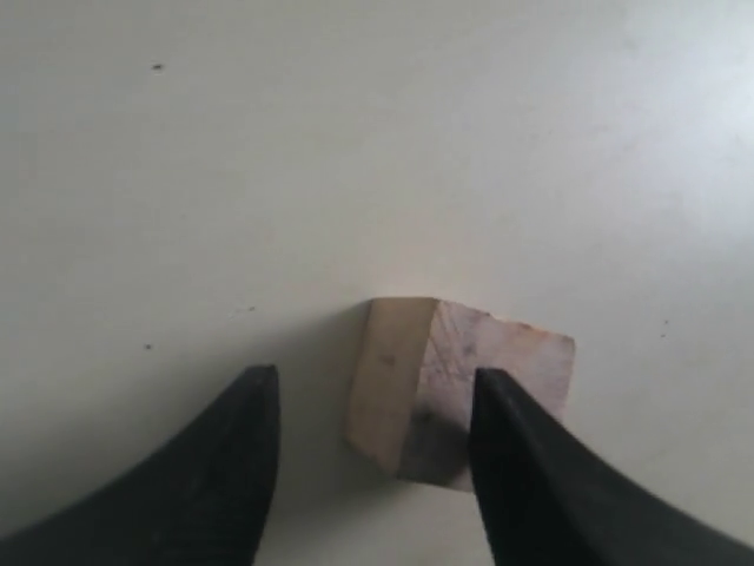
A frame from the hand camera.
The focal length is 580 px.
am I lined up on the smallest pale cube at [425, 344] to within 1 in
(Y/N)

Y

